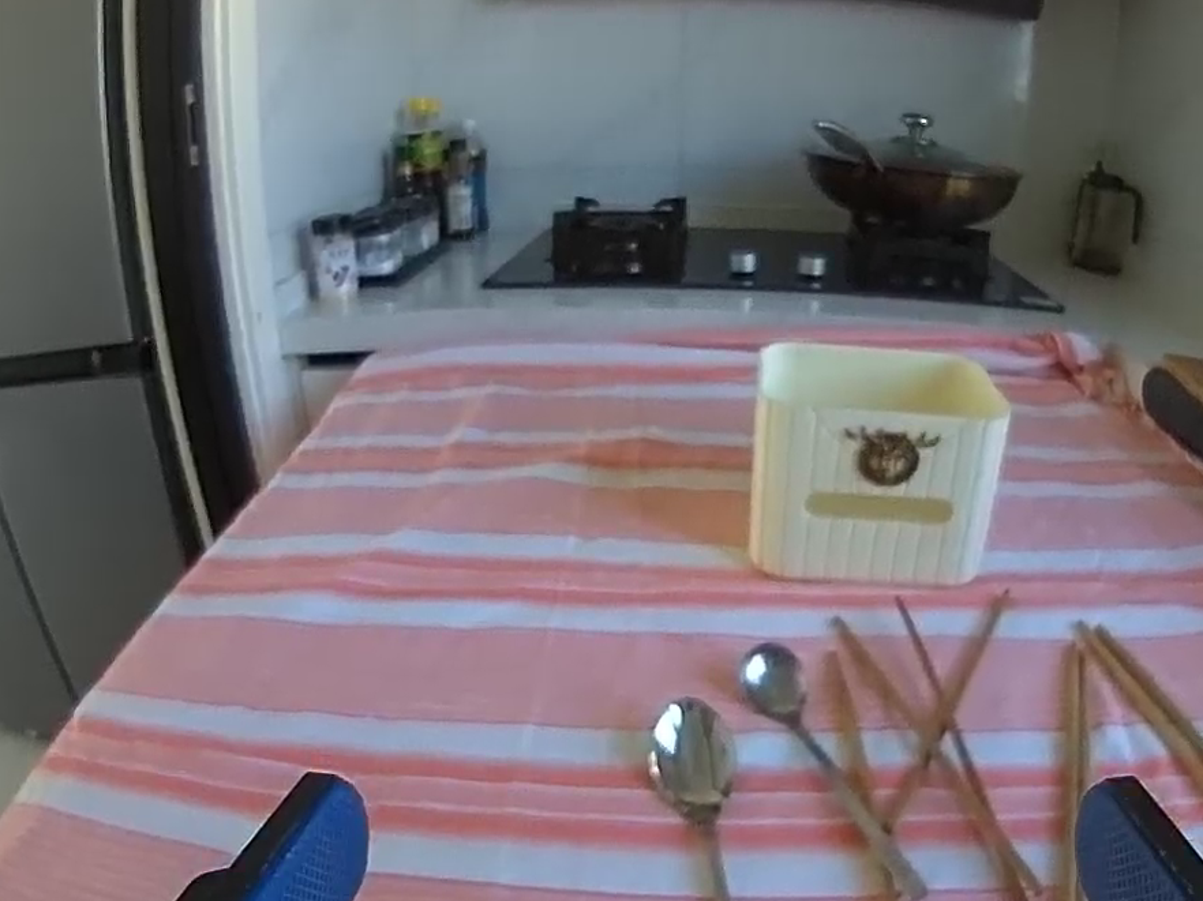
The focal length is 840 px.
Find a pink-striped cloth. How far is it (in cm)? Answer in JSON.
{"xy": [464, 603], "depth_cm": 52.4}
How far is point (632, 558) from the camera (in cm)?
57.7
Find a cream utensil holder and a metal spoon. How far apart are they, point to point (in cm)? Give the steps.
Cream utensil holder: at (880, 449), depth ≈ 50.8 cm
Metal spoon: at (775, 683), depth ≈ 44.9 cm
Gap in the image plane ≈ 15.0 cm
Depth gap = 50.8 − 44.9 = 5.9 cm
Total distance = √(gap in the image plane² + depth gap²) = √(15.0² + 5.9²) = 16.1 cm
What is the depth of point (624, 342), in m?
0.906
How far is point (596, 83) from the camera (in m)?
1.294
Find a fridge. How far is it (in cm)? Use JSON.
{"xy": [100, 473], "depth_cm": 96.6}
